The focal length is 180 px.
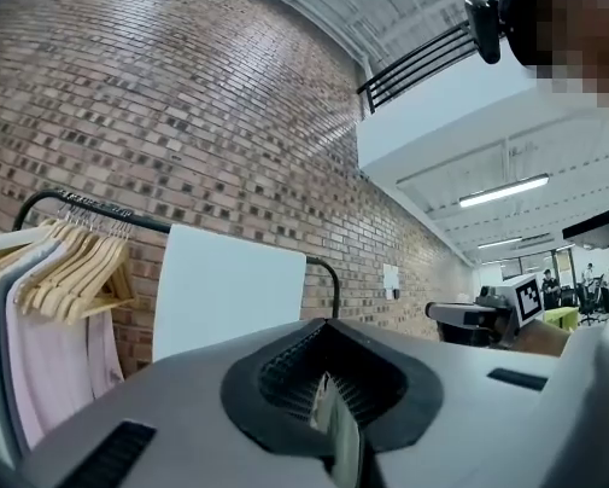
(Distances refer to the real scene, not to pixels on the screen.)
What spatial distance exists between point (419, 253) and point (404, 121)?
165.1 centimetres

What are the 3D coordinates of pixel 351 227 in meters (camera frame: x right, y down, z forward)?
(0.355, -0.122, 1.337)

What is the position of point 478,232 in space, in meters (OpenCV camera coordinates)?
(4.127, -0.210, 3.240)

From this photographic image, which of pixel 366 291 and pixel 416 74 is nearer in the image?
pixel 366 291

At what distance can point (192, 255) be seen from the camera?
0.437 m

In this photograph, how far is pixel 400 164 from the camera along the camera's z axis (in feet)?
4.682

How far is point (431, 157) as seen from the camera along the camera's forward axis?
1.256 metres

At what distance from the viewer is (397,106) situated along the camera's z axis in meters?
1.282

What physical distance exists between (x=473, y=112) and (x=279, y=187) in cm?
142.5

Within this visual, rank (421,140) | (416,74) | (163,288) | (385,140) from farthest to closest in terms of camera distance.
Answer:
(416,74), (385,140), (421,140), (163,288)

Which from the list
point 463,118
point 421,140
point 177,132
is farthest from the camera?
point 421,140

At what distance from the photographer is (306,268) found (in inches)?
40.56

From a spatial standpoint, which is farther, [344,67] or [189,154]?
[344,67]

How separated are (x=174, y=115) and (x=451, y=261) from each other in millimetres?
5080

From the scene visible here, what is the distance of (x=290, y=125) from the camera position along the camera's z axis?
1132 millimetres

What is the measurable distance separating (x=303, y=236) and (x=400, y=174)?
1.237 m

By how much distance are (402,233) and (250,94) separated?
1.958 meters

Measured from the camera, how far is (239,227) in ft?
2.741

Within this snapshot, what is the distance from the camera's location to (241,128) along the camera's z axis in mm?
905

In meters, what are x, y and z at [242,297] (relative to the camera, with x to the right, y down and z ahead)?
(-0.175, 0.152, 0.501)

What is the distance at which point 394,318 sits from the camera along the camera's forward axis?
1.519 m

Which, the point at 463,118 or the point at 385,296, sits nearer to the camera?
the point at 463,118

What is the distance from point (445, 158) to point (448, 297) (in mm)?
2857
